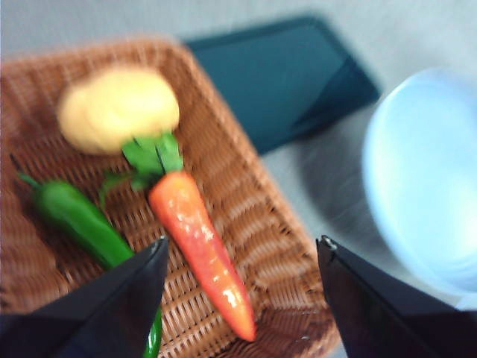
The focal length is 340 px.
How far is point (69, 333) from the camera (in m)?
0.070
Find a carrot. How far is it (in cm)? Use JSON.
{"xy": [198, 242], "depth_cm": 25.8}
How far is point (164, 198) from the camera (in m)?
0.259
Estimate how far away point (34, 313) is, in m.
0.075
